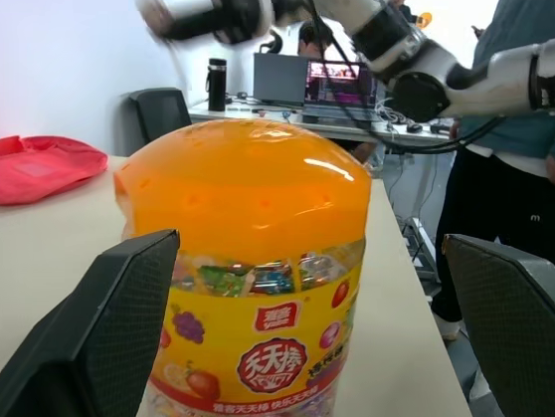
the person located at (526, 159) camera distance = 88.7 cm.
